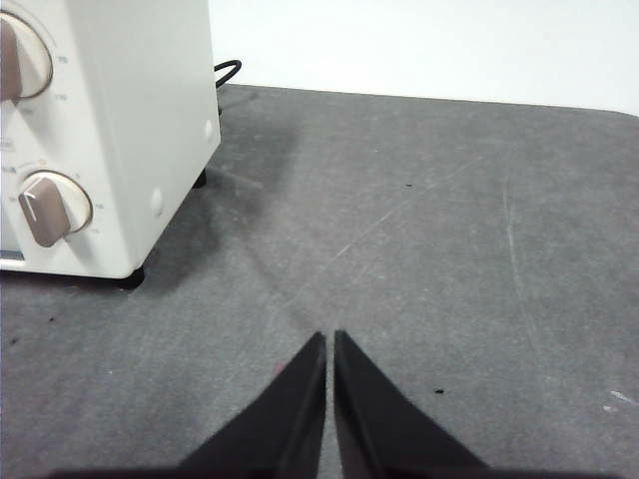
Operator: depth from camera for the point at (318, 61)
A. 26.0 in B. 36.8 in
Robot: A
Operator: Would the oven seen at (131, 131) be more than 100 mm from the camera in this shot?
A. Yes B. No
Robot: A
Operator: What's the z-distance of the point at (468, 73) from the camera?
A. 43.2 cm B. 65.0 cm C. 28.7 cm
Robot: B
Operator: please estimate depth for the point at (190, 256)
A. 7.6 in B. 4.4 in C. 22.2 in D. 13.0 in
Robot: D
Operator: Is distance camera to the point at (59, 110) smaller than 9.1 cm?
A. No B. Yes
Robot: A
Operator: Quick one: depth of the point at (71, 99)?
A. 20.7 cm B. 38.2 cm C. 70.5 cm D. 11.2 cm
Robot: A
